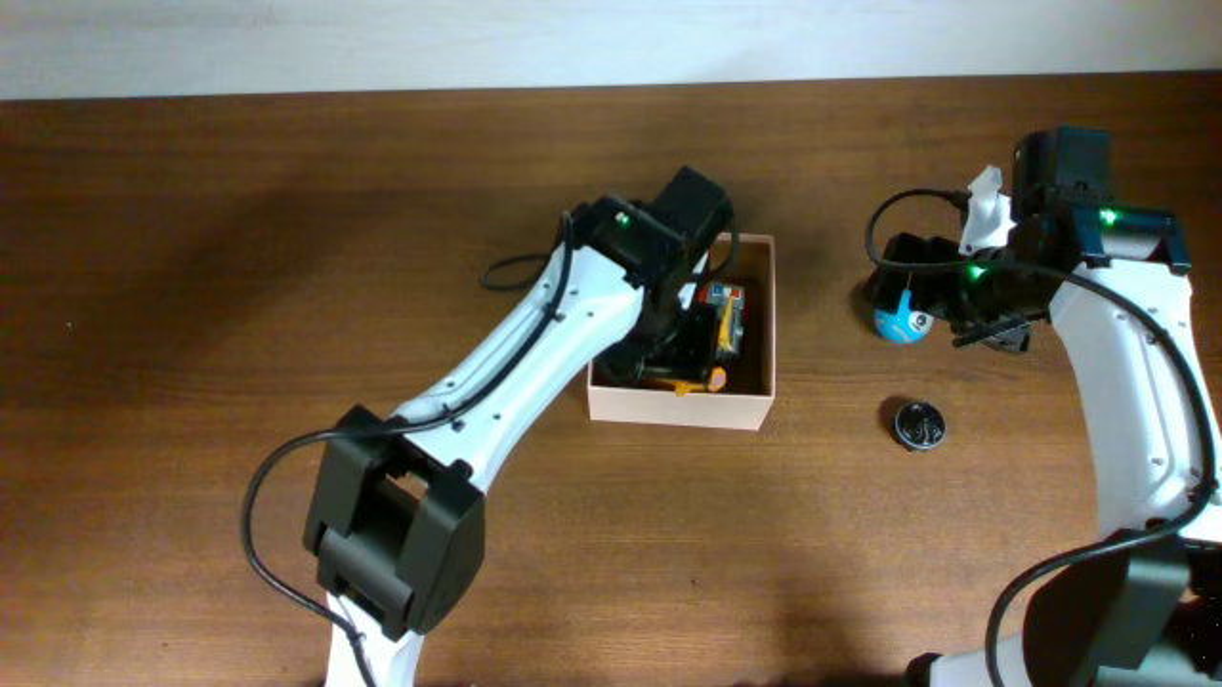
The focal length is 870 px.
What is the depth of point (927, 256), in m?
0.71
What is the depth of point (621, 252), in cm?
56.5
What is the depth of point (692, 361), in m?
0.73
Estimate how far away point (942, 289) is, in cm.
71.0
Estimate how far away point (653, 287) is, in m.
0.58
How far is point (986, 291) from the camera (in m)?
0.67
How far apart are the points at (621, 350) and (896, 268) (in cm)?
24.0
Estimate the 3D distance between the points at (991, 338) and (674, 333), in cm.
26.5
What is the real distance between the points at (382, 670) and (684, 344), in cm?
34.3
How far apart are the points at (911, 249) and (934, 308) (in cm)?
5.7
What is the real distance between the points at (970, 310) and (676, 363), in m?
0.24
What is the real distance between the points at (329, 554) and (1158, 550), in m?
0.44
